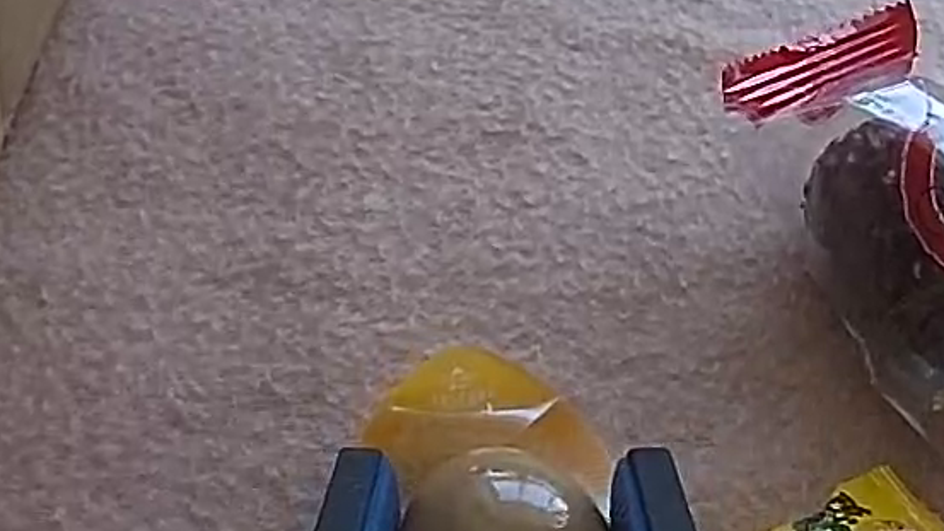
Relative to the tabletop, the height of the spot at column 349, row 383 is 0.0 cm.
